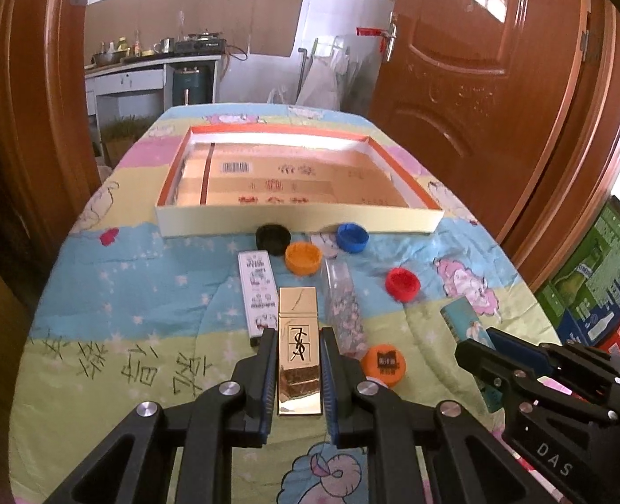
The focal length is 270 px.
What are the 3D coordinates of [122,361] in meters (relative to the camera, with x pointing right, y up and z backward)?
(-0.120, -0.069, -0.134)

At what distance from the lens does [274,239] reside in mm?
234

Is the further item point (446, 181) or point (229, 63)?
point (229, 63)

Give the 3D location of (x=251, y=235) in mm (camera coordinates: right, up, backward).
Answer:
(-54, 16, -245)

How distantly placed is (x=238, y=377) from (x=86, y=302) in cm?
16.4

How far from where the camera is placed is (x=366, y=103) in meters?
1.512

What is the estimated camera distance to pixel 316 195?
0.311 meters

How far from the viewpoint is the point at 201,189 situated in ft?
0.915

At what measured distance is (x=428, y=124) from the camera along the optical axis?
0.778 m

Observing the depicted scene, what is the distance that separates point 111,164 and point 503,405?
2176 millimetres

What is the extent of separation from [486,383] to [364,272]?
0.466 ft

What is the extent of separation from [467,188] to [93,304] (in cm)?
82.2

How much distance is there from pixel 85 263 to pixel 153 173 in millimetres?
164

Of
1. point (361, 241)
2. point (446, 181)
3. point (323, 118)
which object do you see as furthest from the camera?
point (446, 181)

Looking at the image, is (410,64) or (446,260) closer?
(446,260)

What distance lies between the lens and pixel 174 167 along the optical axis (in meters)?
0.270

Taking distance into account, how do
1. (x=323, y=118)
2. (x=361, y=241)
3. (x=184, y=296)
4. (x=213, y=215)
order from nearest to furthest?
1. (x=184, y=296)
2. (x=213, y=215)
3. (x=361, y=241)
4. (x=323, y=118)

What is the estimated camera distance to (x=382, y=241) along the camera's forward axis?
273 mm

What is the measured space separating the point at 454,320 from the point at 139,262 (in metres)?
0.242

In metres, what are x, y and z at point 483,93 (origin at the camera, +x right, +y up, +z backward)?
(0.472, 0.435, -0.535)

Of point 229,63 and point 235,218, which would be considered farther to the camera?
point 229,63

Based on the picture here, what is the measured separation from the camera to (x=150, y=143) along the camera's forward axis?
0.372 m

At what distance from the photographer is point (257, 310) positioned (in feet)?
0.584
